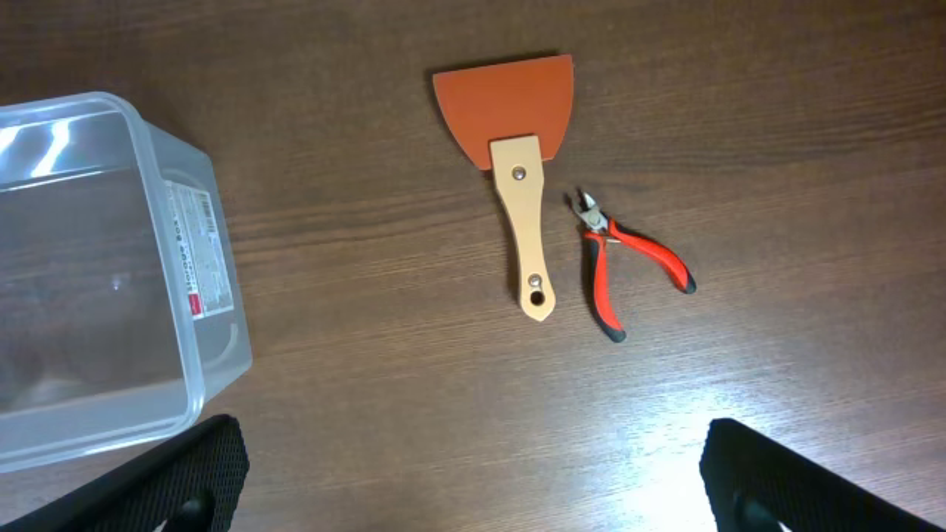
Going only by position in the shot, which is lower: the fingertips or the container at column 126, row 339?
the fingertips
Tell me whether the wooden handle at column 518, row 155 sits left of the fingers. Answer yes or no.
no
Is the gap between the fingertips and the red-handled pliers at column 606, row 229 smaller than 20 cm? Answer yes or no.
no
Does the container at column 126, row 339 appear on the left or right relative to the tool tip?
left
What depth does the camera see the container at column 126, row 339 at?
approx. 35.0 cm
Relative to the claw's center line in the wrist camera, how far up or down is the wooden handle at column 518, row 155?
up: 0.1 cm
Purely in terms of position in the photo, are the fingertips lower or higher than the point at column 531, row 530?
higher
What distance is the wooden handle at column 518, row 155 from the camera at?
approx. 33.6 cm
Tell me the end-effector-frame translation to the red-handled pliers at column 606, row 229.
right: 9.8 cm, then down: 5.0 cm, then forward: 25.4 cm
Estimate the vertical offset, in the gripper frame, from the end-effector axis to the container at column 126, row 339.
down: 12.4 cm
